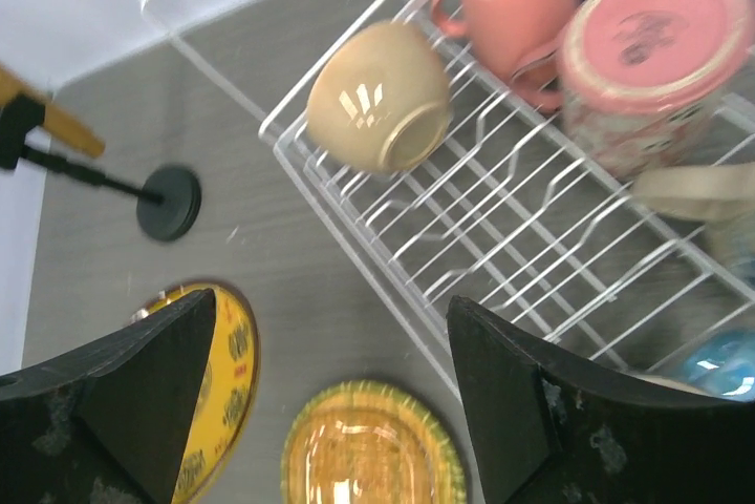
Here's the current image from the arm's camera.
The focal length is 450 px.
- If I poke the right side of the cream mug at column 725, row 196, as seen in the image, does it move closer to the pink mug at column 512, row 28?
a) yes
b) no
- a
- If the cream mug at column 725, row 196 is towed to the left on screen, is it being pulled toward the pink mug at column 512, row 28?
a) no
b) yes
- b
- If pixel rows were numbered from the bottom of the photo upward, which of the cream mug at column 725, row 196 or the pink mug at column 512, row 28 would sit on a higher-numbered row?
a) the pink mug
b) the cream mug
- a
